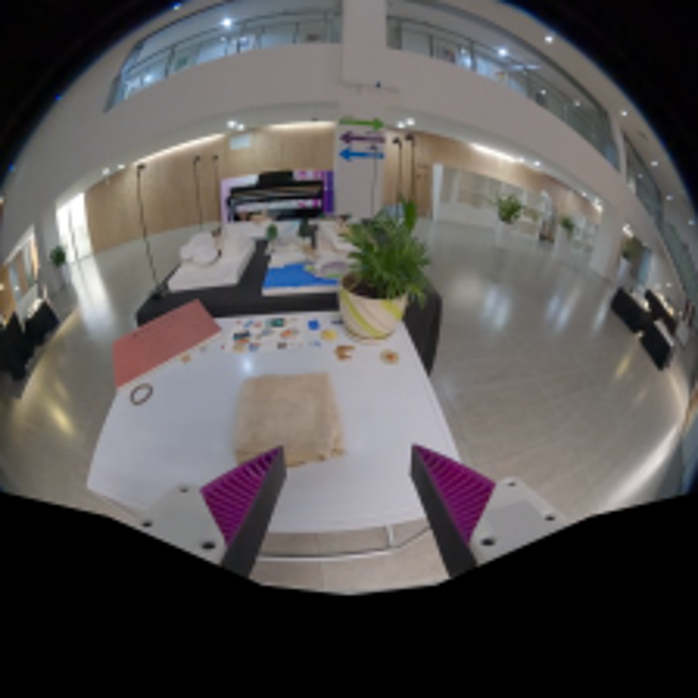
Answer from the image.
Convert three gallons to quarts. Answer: 12 quarts
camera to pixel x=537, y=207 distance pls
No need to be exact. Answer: Close to 5.3 m.
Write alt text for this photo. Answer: A gripper with purple ridged fingers reaches toward a folded beige cloth on a white table in a spacious lobby.
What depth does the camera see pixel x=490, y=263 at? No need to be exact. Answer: It's 3.6 m away.
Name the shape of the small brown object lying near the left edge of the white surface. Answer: A ring
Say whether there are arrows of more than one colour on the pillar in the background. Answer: Yes, there are.
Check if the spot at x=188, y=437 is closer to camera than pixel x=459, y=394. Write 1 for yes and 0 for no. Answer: 1
